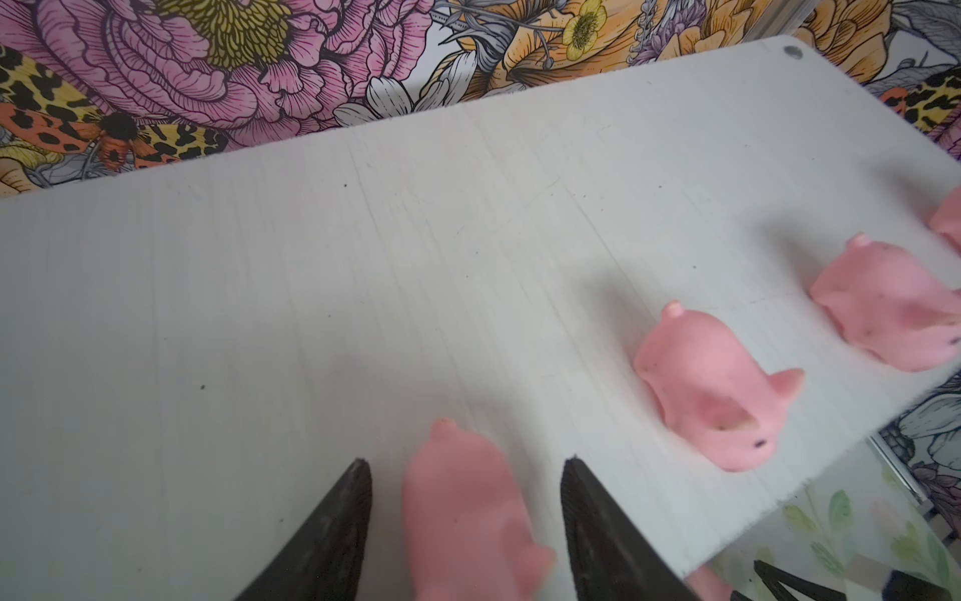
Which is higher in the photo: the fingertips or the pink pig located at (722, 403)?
the pink pig located at (722, 403)
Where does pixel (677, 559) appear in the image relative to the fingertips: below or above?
below
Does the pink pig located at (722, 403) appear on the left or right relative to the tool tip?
right
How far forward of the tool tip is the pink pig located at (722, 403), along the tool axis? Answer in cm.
1.0 cm
